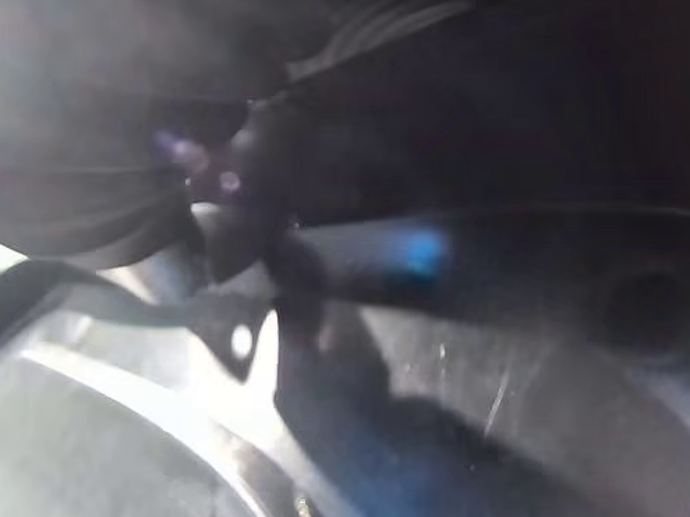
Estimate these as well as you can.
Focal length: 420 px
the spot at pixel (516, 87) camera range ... 9.5 cm
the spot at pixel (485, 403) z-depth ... 7.5 cm
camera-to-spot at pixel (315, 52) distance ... 5.2 cm
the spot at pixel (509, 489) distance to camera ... 6.5 cm
